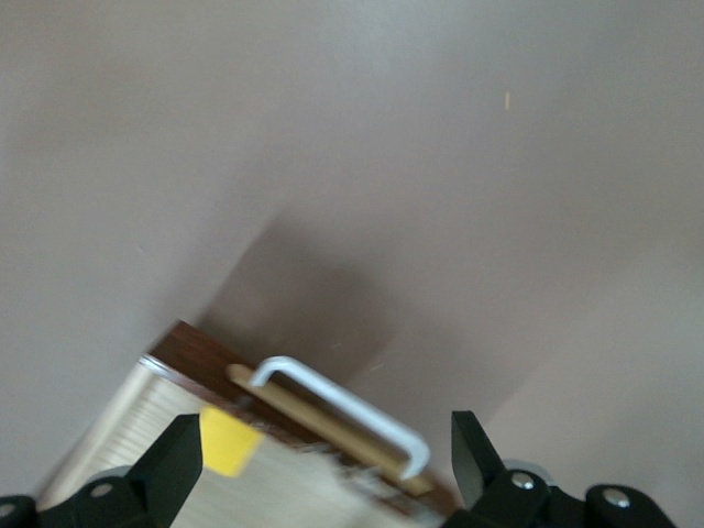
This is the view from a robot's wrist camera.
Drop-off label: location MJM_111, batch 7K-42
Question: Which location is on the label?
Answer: MJM_111

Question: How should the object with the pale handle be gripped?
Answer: Close the gripper around the middle of the handle and pull gently.

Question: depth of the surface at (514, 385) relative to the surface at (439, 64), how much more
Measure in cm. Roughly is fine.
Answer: 10 cm

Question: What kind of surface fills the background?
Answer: A plain, smooth grey surface

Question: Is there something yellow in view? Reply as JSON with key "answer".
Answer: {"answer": "yes"}

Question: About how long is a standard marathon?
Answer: About 42 kilometres

